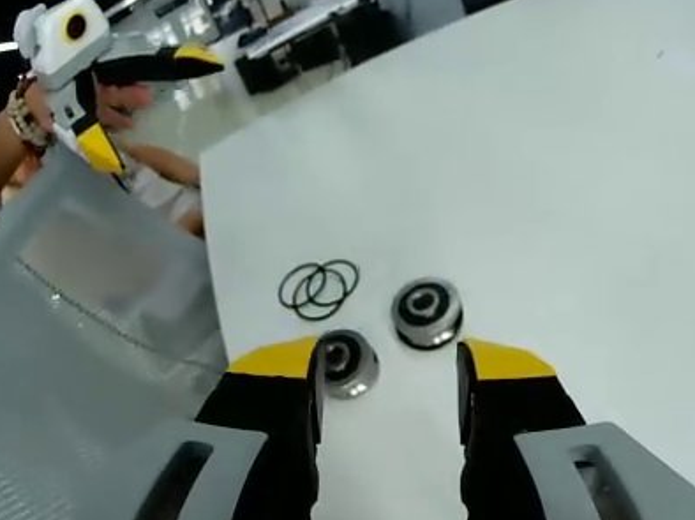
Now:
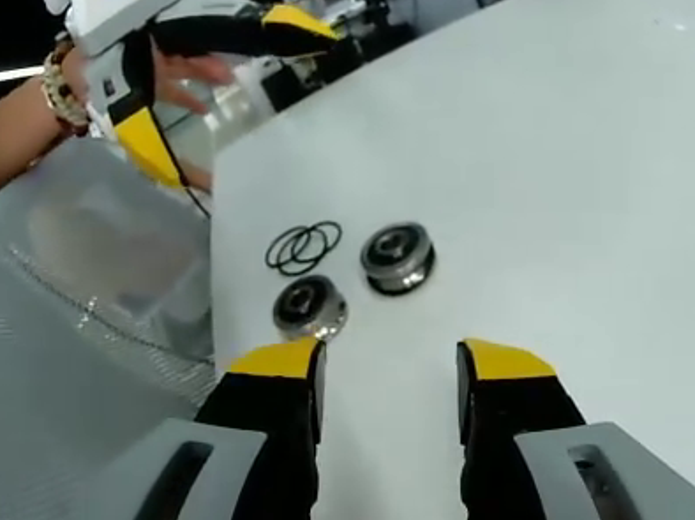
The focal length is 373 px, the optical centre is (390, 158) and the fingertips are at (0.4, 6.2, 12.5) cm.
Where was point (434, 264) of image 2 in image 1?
[462, 319]
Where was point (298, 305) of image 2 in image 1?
[334, 363]
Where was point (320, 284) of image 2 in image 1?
[352, 341]
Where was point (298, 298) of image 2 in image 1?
[333, 355]
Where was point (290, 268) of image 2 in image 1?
[308, 312]
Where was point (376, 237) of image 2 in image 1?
[405, 293]
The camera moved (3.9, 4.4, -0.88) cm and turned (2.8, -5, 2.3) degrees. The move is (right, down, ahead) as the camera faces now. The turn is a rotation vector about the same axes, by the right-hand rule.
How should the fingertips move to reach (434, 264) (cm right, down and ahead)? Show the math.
Match in image 1: (462, 319)
Lens distortion: too large to triangulate
Depth by eye ≈ 20.6 cm
Right of the camera ≈ 2.5 cm
Down from the camera ≈ 6.0 cm
From the fingertips = (right, down, depth) − fingertips = (2.5, 6.0, 20.6) − (0.4, 6.2, 12.5) = (2.1, -0.2, 8.1) cm
Would closing now pinch that exact spot? no
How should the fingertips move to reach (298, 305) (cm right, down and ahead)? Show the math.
Match in image 1: (334, 363)
Lens distortion: too large to triangulate
Depth by eye ≈ 18.9 cm
Right of the camera ≈ -5.0 cm
Down from the camera ≈ 8.1 cm
From the fingertips = (right, down, depth) − fingertips = (-5.0, 8.1, 18.9) − (0.4, 6.2, 12.5) = (-5.4, 1.9, 6.4) cm
Would closing now pinch that exact spot? no
